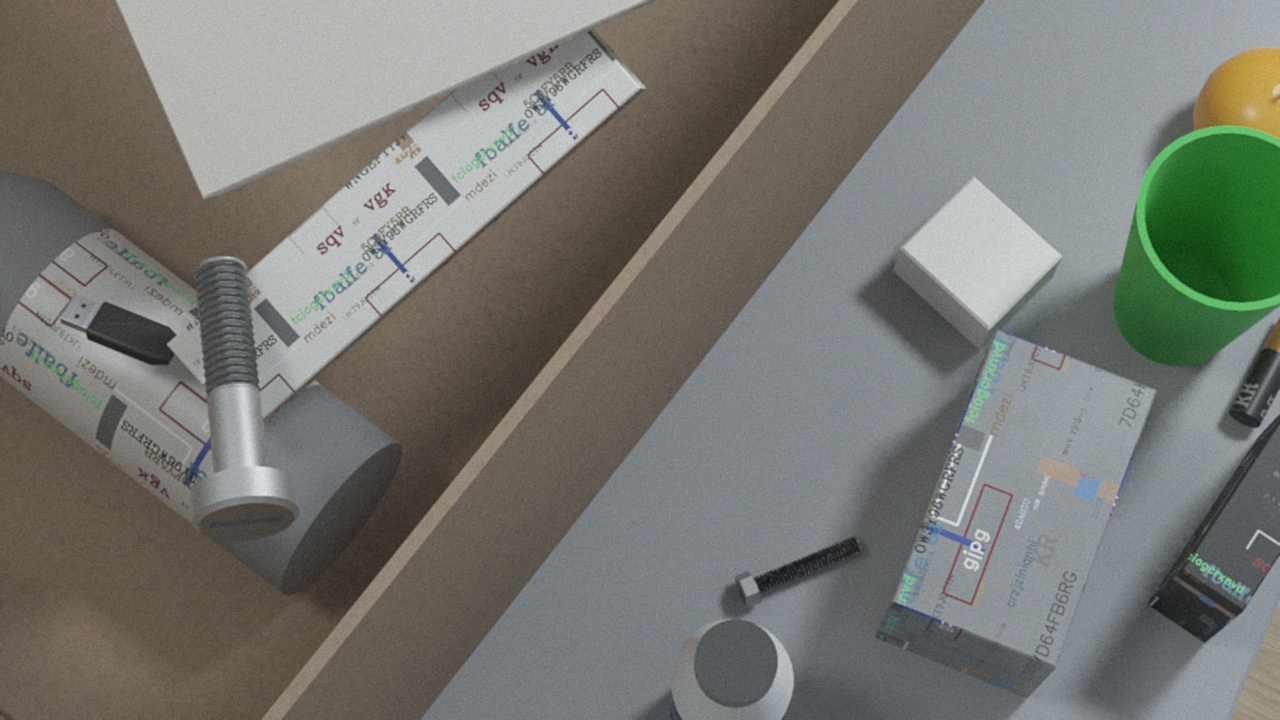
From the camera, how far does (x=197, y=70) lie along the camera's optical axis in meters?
0.92

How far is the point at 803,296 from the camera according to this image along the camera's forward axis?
1073 mm

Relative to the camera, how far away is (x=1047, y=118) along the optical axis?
1.10 meters

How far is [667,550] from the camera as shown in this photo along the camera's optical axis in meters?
1.04

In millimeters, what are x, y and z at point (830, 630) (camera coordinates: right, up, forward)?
(79, -112, 1031)

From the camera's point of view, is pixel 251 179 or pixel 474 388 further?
pixel 474 388

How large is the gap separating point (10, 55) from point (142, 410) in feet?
0.70

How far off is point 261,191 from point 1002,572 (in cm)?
36.3

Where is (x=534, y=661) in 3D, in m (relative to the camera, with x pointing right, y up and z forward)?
(-0.043, -0.124, 1.028)

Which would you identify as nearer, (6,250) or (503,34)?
(503,34)

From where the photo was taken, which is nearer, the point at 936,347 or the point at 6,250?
the point at 6,250

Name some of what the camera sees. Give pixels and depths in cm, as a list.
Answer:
- cup (1203, 245): 106.2 cm
- plug (120, 330): 95.6 cm

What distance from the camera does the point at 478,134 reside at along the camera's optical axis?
3.030ft

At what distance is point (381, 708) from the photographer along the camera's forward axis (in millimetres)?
935

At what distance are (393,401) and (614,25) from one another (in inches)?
7.74

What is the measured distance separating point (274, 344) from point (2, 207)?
0.486 ft

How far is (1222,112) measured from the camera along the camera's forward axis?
1.05 metres

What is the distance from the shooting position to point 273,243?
1.08 m
